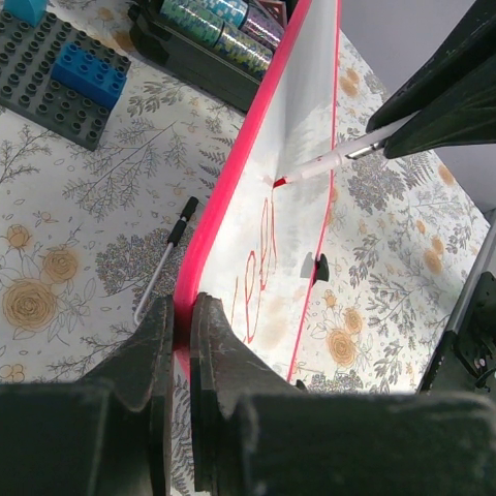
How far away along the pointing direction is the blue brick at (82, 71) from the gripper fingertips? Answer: That'd be 0.304 metres.
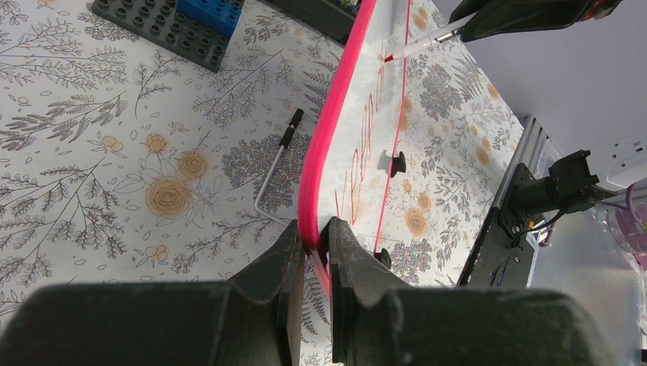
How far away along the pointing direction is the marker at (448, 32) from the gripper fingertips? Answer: That'd be 0.154 metres.
